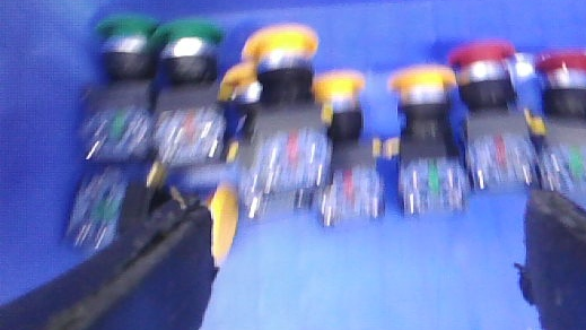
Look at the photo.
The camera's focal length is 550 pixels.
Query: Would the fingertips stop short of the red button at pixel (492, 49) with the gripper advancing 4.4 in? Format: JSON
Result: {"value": true}
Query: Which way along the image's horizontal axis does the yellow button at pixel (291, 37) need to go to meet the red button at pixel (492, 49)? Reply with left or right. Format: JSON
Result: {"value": "right"}
